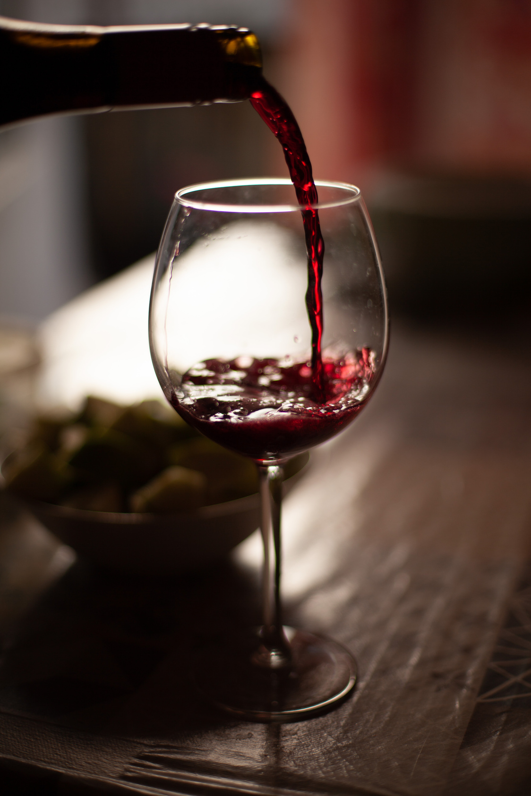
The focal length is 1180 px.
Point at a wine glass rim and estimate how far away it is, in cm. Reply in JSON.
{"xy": [266, 207], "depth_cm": 44.6}
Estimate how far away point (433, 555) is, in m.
0.594
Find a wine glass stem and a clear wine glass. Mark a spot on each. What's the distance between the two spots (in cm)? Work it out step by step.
Wine glass stem: pixel (271, 570), depth ≈ 50.7 cm
Clear wine glass: pixel (269, 386), depth ≈ 52.9 cm
Gap in the image plane ≈ 7.9 cm
Depth gap = 52.9 - 50.7 = 2.2 cm
Straight-line distance = sqrt(gap in the image plane^2 + depth gap^2) = sqrt(7.9^2 + 2.2^2) = 8.2 cm
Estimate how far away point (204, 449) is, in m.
0.568
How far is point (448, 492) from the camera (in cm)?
65.9
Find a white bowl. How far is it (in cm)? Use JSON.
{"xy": [155, 533], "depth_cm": 53.7}
